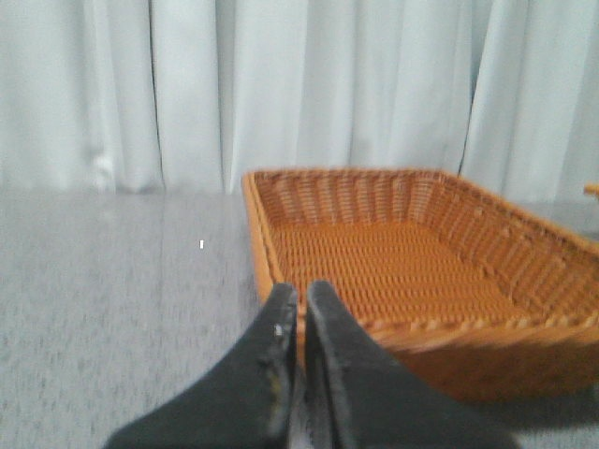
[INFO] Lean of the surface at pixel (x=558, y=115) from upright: 2°
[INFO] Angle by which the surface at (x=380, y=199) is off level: 73°
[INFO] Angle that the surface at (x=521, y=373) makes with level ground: 65°
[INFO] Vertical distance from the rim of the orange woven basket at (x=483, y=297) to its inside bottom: 5.7 cm
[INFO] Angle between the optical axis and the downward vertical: 71°
